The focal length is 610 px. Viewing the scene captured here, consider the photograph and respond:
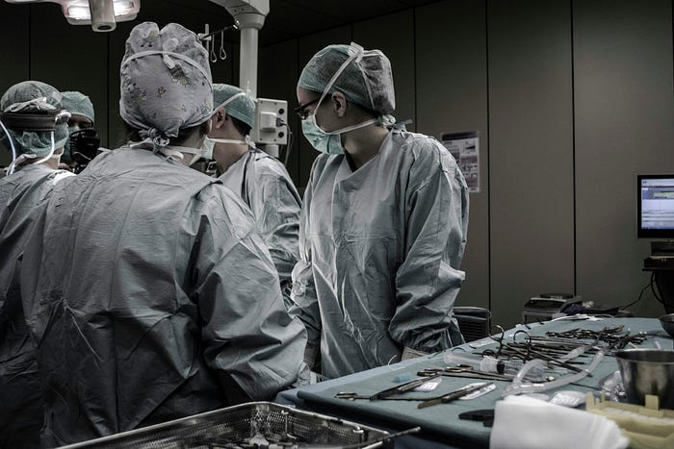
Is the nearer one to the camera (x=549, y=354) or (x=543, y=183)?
(x=549, y=354)

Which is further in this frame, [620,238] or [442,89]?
[442,89]

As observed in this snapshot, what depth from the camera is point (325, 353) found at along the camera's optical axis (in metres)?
2.04

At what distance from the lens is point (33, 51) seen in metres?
4.98

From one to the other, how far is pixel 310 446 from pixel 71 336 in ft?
2.08

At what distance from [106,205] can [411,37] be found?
4675 millimetres

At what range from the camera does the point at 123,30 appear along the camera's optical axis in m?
5.57

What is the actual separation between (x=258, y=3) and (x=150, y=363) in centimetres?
180

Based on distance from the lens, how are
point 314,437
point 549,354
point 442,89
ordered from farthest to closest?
1. point 442,89
2. point 549,354
3. point 314,437

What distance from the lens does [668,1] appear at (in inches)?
166

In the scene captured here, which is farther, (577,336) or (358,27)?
(358,27)

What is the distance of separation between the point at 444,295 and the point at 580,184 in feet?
10.5

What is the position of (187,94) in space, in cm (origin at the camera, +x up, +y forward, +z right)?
(31, 144, -36)

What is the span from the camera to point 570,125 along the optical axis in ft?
15.2

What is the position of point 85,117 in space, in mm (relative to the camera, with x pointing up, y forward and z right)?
(593, 3361, -1398)

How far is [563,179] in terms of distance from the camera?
4648 millimetres

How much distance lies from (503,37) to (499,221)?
1499 millimetres

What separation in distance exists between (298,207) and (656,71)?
3040 millimetres

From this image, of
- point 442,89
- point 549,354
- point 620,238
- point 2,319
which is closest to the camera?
point 549,354

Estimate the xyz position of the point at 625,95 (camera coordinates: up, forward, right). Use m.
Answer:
(0.93, 4.38, 2.09)

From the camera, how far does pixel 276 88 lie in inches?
258

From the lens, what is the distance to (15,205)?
2.03m

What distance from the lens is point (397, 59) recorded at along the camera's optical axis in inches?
220
